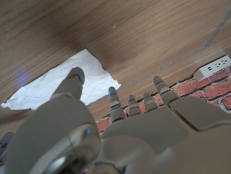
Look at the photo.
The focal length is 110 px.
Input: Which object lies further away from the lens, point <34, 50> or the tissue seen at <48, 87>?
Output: The tissue seen at <48, 87>.
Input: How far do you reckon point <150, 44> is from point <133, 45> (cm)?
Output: Around 4.3 centimetres.
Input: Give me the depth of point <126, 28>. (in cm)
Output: Around 16.8 centimetres.
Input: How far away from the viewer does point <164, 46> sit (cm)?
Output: Around 24.4 centimetres.
